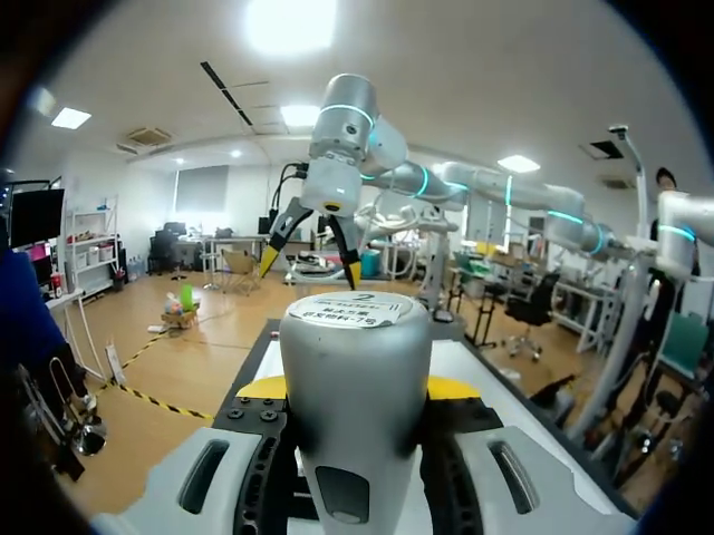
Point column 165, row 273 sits 3.85 m from the camera.
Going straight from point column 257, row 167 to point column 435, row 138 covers 3.75 m.
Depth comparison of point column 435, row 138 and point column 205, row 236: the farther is point column 205, row 236.
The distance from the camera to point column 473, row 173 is 0.64 m.
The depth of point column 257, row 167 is 4.49 m.
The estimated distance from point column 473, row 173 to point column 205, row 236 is 5.21 m.
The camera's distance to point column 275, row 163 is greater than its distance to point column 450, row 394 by 4.52 m.
